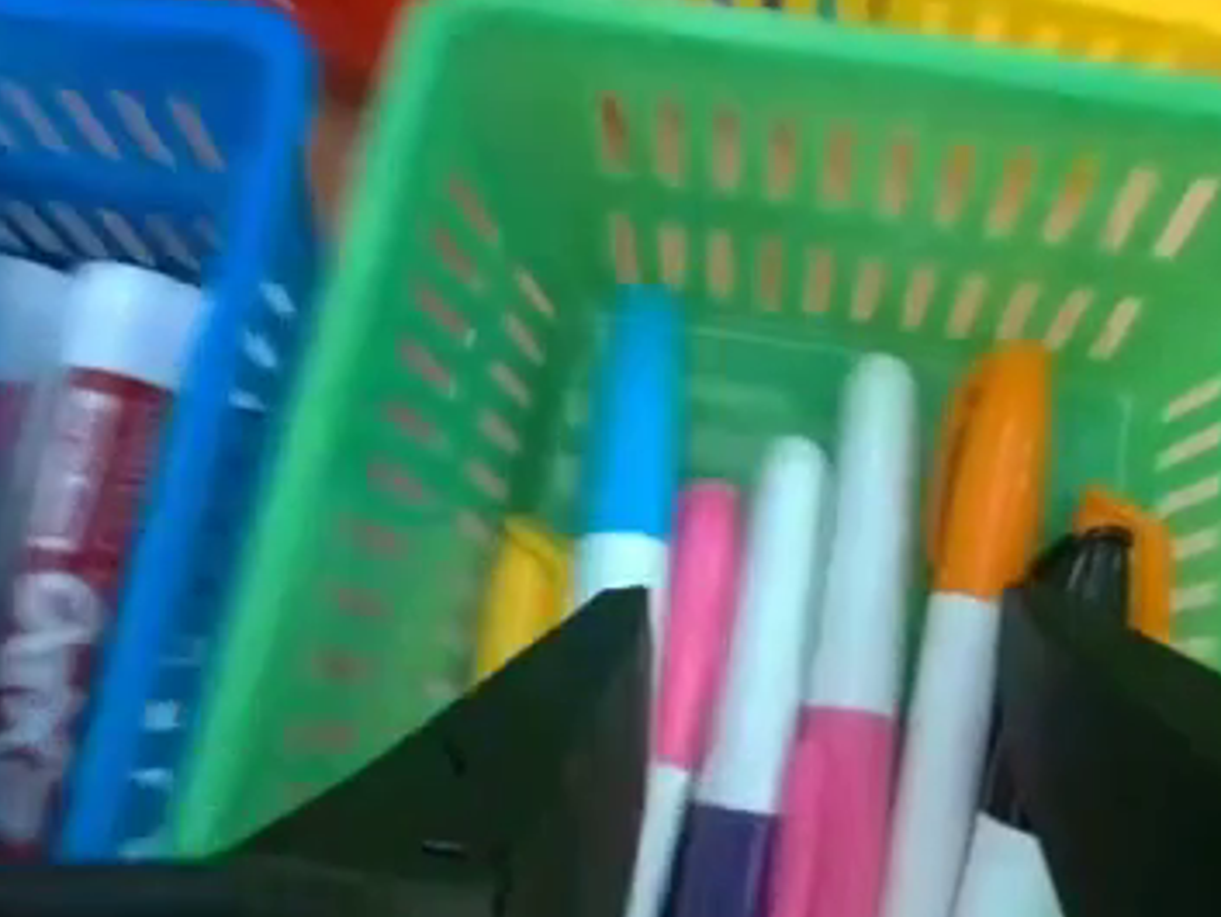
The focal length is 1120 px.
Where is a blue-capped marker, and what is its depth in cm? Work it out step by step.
Pixel: (631, 468)
Edges: (581, 477), (674, 486)
Size in pixels = sqrt((674 - 581)^2 + (486 - 477)^2) = 93 px
True size: about 1.3 cm
Depth = focal length * true size / size in pixels = 1120 * 1.3 / 93 = 15.7 cm
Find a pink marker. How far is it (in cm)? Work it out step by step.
Pixel: (831, 856)
Edges: (807, 685), (896, 696)
Size in pixels = sqrt((896 - 807)^2 + (696 - 685)^2) = 90 px
True size: about 1.2 cm
Depth = focal length * true size / size in pixels = 1120 * 1.2 / 90 = 14.9 cm
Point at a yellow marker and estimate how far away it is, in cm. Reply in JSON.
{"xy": [530, 579], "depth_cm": 14.8}
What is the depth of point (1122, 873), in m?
0.081
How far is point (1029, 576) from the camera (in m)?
0.148
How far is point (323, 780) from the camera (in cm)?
11.9
